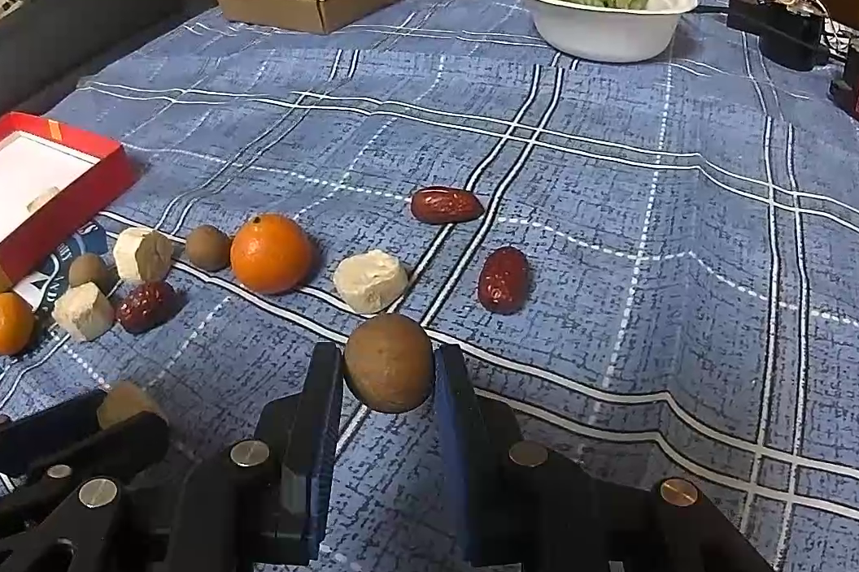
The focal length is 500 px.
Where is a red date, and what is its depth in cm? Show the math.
Position in the image: (438, 205)
Opposite edges: (410, 205), (481, 205)
Span in the image = 481 - 410 = 71 px
Real span ≈ 3.3 cm
Depth = focal length × real span / span in the image = 500 × 3.3 / 71 = 23.2 cm
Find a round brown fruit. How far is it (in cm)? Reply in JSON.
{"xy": [207, 249], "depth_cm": 22.4}
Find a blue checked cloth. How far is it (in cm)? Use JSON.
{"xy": [781, 303], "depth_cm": 16.0}
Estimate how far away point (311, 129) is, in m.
0.32
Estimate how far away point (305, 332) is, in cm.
19.8
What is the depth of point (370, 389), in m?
0.11
